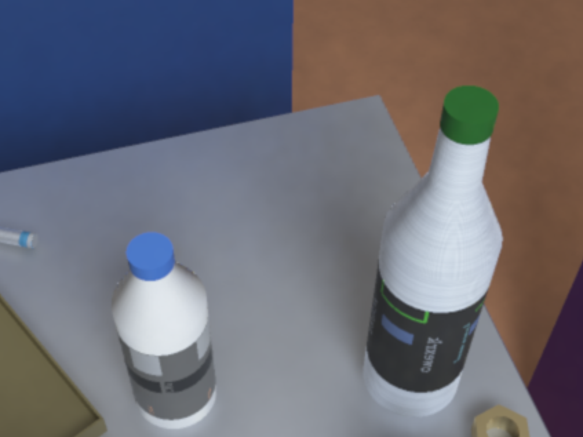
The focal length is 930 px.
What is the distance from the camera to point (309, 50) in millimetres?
2278

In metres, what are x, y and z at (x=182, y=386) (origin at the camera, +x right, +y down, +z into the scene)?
(-0.079, 0.122, 0.671)

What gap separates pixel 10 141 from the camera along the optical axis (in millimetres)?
1316

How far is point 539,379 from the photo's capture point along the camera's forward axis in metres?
1.598

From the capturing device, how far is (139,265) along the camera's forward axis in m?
0.585

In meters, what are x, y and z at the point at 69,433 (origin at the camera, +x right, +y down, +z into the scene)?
(-0.172, 0.167, 0.712)

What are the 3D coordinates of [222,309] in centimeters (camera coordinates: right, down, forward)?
(-5.9, 7.7, 78.9)

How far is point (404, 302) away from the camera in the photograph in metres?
0.616

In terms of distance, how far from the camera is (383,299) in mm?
638

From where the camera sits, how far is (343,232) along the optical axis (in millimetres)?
842

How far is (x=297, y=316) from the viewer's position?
78.5 centimetres

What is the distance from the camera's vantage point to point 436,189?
55.8 cm
